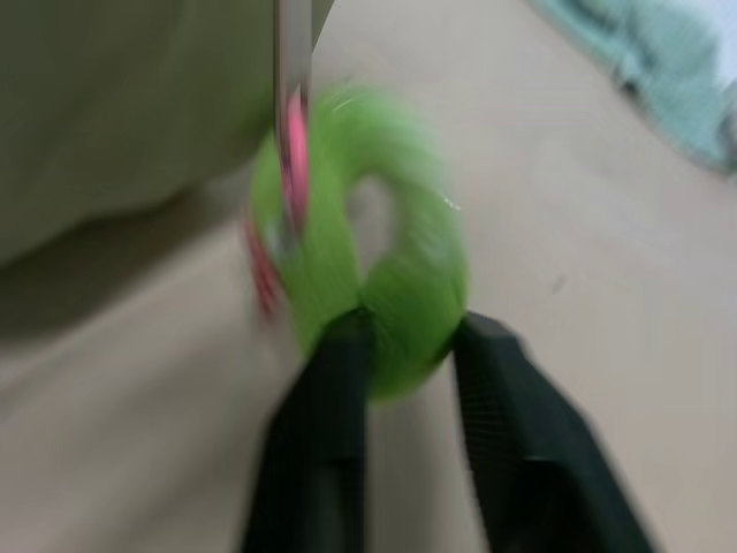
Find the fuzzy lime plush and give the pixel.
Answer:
(420, 288)

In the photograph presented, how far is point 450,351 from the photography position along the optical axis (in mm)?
97

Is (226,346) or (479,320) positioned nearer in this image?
(479,320)

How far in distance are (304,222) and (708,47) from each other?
446mm

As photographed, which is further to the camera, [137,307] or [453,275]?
[137,307]

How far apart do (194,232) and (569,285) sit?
150mm

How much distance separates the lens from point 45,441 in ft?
0.316

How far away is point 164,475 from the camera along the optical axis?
0.101m

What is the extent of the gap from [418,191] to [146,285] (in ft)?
0.258

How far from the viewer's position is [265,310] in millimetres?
133

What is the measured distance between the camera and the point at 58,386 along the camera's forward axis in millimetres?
103

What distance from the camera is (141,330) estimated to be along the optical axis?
0.117 m

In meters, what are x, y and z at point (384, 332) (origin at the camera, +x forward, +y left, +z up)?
(0.092, -0.004, -0.011)

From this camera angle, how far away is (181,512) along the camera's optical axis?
9.8cm

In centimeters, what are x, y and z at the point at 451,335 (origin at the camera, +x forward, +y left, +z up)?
(9.3, -1.8, -1.2)

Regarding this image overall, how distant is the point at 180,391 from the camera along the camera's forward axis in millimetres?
112

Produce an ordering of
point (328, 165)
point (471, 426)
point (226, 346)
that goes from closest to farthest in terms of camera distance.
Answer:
point (471, 426), point (328, 165), point (226, 346)

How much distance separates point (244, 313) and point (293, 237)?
39 mm
